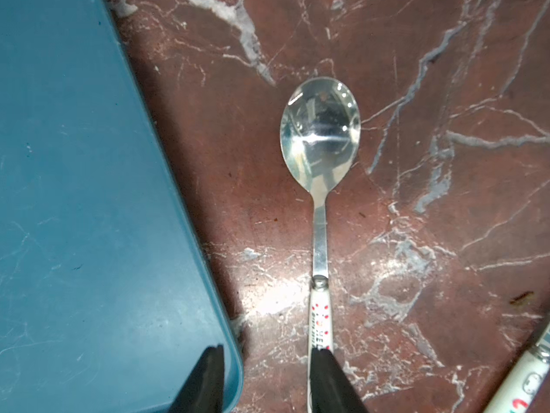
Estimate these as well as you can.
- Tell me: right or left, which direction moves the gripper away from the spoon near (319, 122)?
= left
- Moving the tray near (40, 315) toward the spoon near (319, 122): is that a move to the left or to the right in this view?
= right
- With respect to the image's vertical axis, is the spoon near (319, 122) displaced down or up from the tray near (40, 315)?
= up
